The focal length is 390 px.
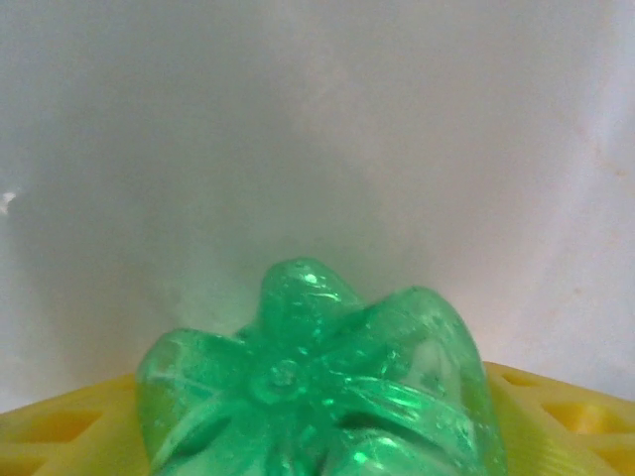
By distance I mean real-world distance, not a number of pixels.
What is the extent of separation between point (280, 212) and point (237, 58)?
3.2 centimetres

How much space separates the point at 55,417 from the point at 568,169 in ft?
0.433

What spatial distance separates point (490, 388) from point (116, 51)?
0.305 ft

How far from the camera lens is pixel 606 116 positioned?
102 millimetres

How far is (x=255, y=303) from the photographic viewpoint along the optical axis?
0.093 metres

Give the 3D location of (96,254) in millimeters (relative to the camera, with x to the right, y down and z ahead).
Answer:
(-44, 3, 76)

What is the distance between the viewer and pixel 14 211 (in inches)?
2.70

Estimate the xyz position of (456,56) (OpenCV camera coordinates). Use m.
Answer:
(0.029, -0.038, 0.082)

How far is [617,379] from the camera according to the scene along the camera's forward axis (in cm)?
16.9

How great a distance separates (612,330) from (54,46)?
0.192m

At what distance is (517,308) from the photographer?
4.93 inches

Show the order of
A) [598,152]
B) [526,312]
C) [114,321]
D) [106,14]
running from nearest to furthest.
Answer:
[106,14] < [114,321] < [598,152] < [526,312]

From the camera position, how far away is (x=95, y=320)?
0.269ft

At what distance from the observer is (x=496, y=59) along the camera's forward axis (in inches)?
3.35

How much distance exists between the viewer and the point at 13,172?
0.066 m

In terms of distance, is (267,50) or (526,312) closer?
(267,50)

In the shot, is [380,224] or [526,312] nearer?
[380,224]
